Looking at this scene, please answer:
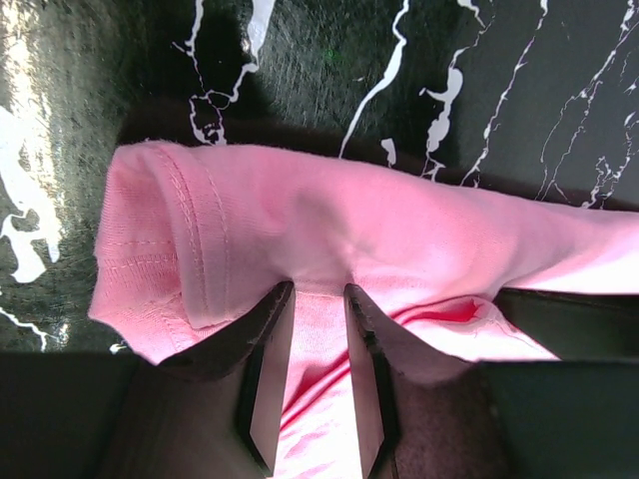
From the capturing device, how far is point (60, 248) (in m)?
0.11

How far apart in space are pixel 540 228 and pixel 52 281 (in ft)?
0.60

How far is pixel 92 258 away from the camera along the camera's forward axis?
0.12 metres

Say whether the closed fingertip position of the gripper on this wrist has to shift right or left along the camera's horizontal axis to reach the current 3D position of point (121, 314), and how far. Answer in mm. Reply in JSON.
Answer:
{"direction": "left", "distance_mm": 63}

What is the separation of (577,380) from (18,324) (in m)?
0.15

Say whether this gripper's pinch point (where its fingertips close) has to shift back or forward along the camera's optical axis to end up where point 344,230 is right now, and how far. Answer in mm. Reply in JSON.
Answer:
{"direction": "back", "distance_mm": 22}

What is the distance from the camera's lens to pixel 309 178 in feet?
0.39

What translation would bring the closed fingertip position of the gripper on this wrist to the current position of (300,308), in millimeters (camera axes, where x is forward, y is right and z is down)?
(4, -6, 7)

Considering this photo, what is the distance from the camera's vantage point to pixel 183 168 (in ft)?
0.31

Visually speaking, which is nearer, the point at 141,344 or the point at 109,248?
the point at 109,248

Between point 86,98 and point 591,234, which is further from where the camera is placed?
point 591,234

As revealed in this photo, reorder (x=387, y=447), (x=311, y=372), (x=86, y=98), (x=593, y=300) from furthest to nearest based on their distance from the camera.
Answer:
(x=311, y=372)
(x=593, y=300)
(x=86, y=98)
(x=387, y=447)

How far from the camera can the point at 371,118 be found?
0.414ft

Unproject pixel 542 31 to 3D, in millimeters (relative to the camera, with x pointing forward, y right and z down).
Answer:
(131, 75, -72)

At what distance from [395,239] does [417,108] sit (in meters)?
0.04

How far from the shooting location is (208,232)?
0.10m

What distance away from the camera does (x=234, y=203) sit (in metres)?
0.10

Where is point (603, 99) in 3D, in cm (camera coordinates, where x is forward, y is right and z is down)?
(16.0, 11.8, -6.0)

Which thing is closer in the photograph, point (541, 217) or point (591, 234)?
point (541, 217)

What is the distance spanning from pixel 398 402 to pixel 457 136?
0.11m

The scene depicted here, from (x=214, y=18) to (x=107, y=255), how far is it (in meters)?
0.07

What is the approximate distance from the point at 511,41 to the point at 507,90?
17 millimetres

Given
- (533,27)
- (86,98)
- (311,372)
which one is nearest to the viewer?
(86,98)

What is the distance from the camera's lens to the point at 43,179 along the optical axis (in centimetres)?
10.1

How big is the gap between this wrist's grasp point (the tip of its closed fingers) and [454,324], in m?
0.07

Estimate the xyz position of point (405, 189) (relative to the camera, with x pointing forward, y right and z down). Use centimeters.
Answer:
(13.1, 2.9, -1.8)

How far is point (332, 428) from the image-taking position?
205 mm
